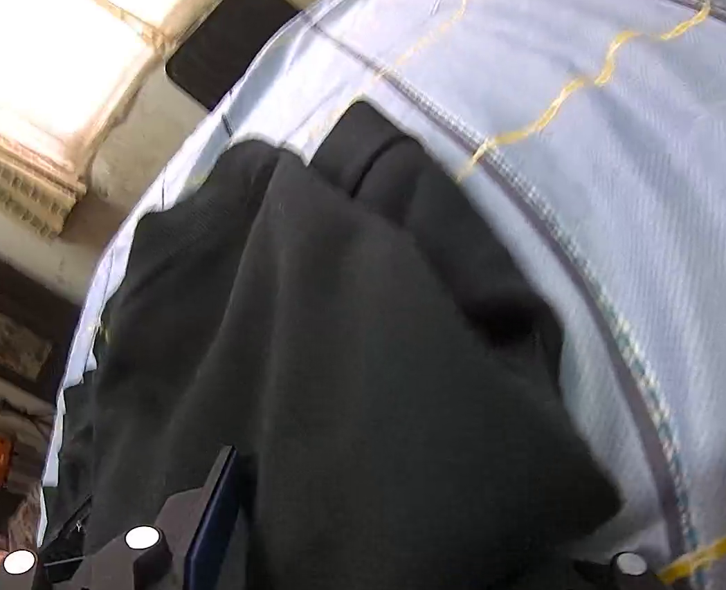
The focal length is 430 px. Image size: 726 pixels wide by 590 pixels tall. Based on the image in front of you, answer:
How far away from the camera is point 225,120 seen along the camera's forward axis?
453 mm

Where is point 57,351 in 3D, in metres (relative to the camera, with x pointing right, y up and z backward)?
(-1.261, -0.194, -1.425)

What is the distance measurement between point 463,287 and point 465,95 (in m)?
0.123

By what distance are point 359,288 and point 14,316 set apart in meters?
1.790

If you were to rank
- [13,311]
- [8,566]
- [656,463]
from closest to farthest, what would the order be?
[8,566] → [656,463] → [13,311]

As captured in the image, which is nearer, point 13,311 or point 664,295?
point 664,295

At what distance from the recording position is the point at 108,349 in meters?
0.163

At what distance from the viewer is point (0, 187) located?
0.977m

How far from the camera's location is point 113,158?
1218 millimetres

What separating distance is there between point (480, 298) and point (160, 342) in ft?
0.406

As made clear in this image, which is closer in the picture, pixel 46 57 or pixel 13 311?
pixel 46 57

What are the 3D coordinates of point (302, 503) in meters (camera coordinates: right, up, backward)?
(-0.013, -0.047, -0.087)

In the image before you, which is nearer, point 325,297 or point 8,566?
point 8,566

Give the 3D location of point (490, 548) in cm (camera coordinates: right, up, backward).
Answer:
(2.4, -4.5, -6.5)

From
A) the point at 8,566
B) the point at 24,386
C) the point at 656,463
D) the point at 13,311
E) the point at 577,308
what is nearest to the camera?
the point at 8,566

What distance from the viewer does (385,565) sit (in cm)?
7.1

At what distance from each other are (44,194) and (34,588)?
1.415 meters

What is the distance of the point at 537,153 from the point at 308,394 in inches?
4.56

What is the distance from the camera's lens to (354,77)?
0.292 m

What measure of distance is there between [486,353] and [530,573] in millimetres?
47

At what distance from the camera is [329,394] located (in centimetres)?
9.9

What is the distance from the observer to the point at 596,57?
138mm

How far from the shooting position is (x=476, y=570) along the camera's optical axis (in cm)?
6.4
